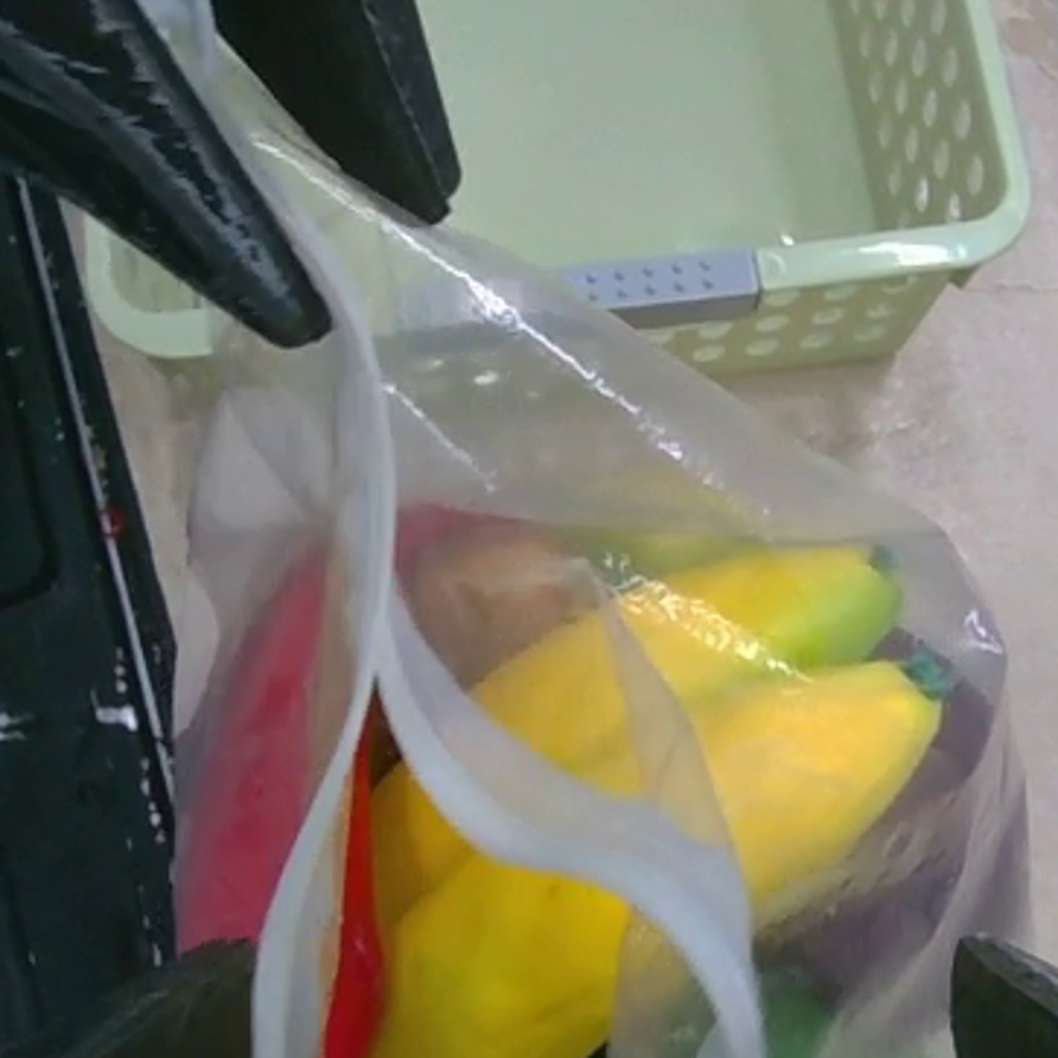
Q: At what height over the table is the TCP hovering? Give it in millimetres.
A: 180 millimetres
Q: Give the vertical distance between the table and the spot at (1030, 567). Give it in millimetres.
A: 0 millimetres
